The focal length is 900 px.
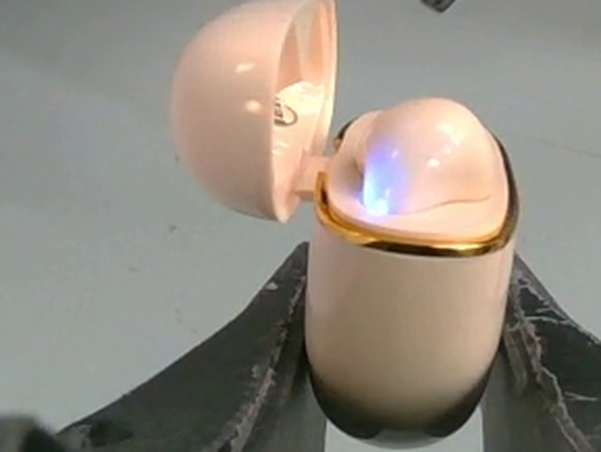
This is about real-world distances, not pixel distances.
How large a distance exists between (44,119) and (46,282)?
0.129 metres

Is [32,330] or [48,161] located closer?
[32,330]

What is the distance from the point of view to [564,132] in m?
0.543

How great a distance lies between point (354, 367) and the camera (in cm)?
9.8

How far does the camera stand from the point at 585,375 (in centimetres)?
9.0

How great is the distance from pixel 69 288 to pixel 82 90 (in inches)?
6.13

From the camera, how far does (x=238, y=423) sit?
3.18 inches

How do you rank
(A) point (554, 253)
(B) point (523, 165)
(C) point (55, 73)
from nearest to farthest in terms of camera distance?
(A) point (554, 253) → (B) point (523, 165) → (C) point (55, 73)

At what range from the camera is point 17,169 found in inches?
24.27

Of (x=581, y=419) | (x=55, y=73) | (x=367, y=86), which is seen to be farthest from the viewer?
(x=55, y=73)

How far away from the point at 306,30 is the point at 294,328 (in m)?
0.035

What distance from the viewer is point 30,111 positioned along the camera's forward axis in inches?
25.28

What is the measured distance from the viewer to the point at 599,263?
493 millimetres

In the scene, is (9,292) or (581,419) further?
(9,292)

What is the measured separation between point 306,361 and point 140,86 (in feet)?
1.808

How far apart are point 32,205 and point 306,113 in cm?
52.3

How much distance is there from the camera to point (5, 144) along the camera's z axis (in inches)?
24.84

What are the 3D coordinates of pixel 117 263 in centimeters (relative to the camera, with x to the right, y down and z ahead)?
(-10.7, 2.1, 56.0)

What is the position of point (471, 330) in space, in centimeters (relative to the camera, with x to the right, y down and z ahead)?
(1.9, 1.1, 9.6)

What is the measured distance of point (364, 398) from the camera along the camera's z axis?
9.9 cm

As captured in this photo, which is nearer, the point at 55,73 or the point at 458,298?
the point at 458,298

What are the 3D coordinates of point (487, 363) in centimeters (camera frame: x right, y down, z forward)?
(2.2, 1.6, 10.3)
